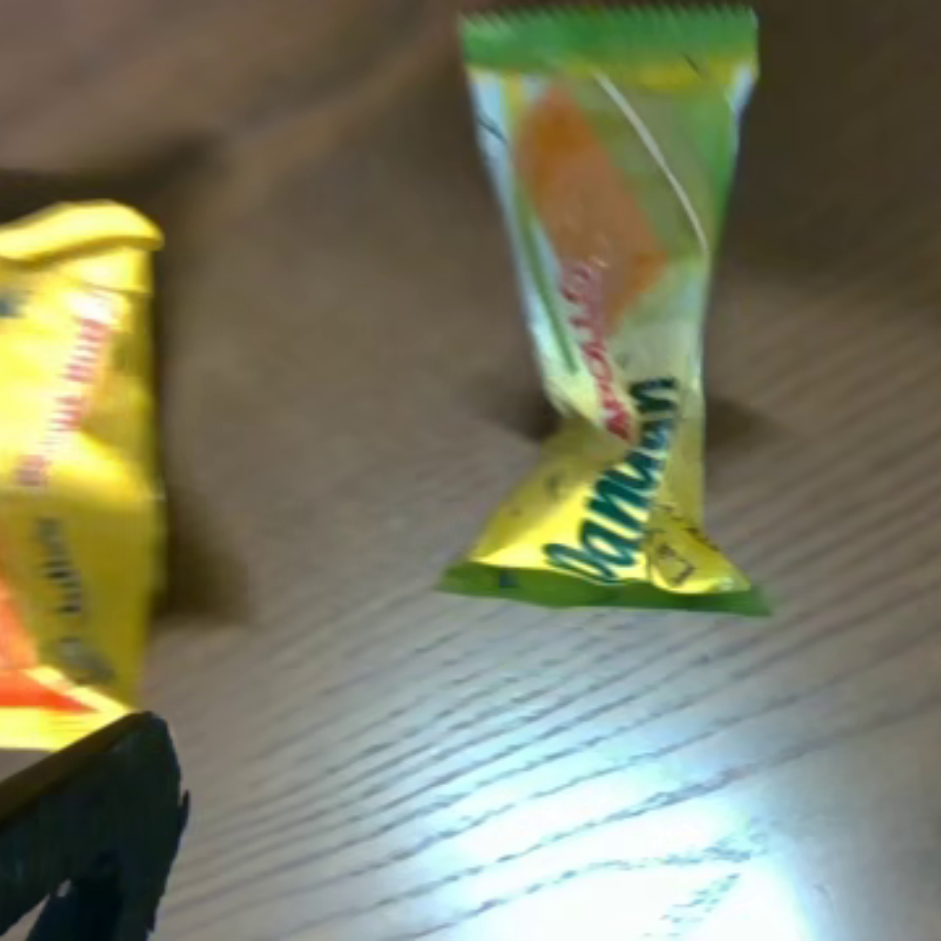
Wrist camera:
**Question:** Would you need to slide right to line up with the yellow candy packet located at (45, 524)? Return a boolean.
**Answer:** False

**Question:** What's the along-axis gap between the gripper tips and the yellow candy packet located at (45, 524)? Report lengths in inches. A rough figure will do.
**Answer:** Around 3in

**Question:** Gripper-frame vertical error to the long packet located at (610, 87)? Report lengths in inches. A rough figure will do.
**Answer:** Up by 3in

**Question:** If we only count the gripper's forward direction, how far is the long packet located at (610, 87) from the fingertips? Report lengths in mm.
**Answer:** Around 97mm

